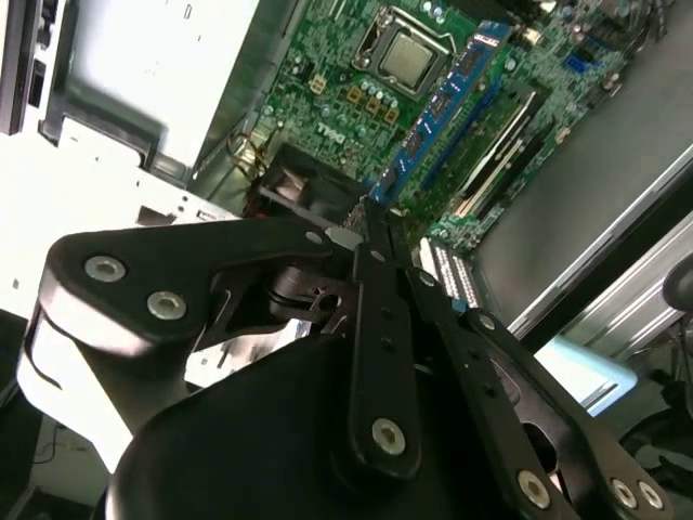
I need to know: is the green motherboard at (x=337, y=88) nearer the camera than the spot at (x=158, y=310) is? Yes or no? no
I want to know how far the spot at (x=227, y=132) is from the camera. 31.9 cm
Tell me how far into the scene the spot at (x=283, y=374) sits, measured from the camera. 7.8 cm
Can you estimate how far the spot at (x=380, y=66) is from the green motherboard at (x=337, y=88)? 4.0 cm
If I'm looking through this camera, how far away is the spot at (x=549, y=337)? 29.1 cm
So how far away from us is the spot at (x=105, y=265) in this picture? 7.5 cm
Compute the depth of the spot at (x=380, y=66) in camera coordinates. 34.7 cm
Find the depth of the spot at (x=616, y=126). 31.6 cm
